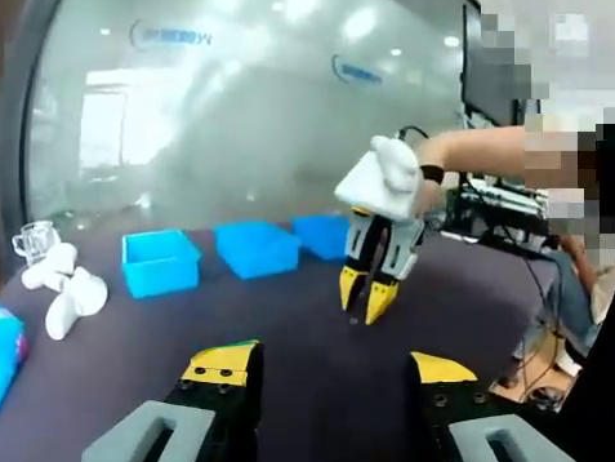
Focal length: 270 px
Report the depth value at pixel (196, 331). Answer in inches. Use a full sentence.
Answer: The range from the camera to pixel (196, 331) is 12 inches.
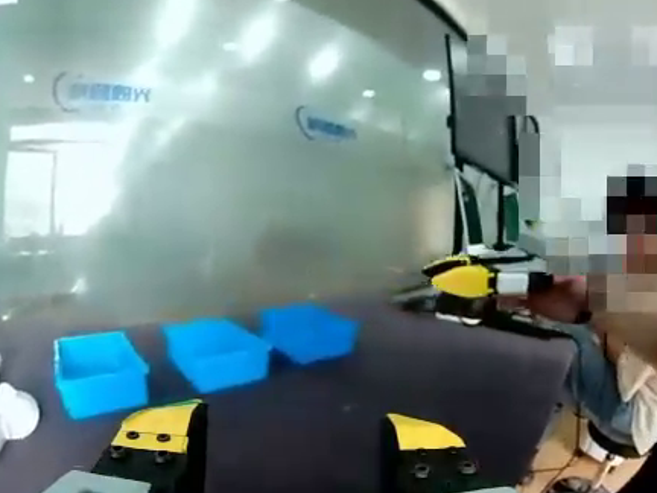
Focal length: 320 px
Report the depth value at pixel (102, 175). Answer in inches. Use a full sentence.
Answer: The range from the camera to pixel (102, 175) is 22 inches.
